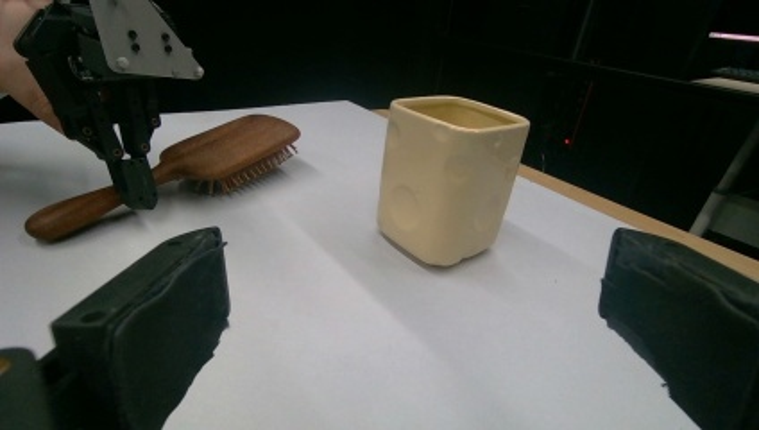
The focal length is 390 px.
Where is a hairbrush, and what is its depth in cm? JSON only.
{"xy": [233, 146], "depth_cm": 36.5}
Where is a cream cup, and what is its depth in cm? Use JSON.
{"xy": [448, 174], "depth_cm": 25.2}
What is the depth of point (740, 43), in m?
1.230
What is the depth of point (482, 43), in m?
1.293
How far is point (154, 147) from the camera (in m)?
0.445
